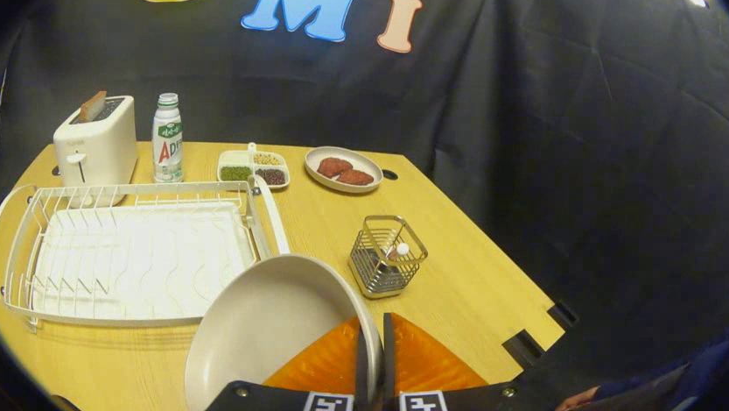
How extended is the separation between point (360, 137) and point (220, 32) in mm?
665

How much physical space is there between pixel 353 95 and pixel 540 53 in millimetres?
745

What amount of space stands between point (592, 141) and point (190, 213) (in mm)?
1106

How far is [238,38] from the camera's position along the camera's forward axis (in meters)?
0.617

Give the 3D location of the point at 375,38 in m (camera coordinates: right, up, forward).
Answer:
(0.031, 0.648, 0.815)

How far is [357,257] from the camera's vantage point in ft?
1.424

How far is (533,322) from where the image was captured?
0.426 meters

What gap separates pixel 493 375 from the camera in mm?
313

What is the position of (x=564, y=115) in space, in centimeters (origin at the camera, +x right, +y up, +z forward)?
(69.0, 36.3, 77.5)

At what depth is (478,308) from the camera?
0.439m

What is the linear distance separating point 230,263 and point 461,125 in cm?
109.7

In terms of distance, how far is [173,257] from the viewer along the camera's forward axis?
0.347 meters

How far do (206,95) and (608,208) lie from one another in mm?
1296

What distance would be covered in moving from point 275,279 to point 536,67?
45.18 inches

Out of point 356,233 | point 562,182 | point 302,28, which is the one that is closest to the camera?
point 356,233

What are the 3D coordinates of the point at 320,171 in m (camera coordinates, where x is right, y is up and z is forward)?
(-0.107, 0.095, 0.691)

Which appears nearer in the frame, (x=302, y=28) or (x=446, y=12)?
(x=302, y=28)

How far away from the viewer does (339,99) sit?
0.915 m

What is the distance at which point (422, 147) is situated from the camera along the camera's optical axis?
1.242m

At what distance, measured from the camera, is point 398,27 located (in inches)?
32.32

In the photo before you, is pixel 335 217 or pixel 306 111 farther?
pixel 306 111

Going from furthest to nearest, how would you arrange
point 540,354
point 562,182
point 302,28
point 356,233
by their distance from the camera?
point 562,182, point 302,28, point 356,233, point 540,354

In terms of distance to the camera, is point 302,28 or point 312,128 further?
point 312,128
